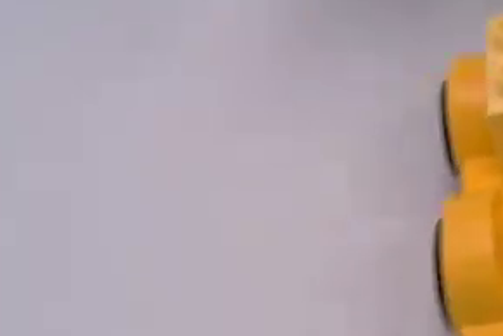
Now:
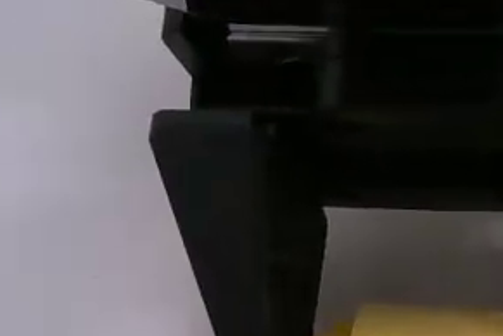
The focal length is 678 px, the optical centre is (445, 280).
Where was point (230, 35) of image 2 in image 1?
out of view
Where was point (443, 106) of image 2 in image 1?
out of view
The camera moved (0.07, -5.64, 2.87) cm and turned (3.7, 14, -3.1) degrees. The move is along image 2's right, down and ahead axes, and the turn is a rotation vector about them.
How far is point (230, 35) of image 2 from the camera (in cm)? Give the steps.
In image 1: out of view, so can't triangulate
Depth ≈ 12.1 cm
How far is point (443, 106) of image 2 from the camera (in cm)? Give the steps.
In image 1: out of view, so can't triangulate
Depth ≈ 11.4 cm
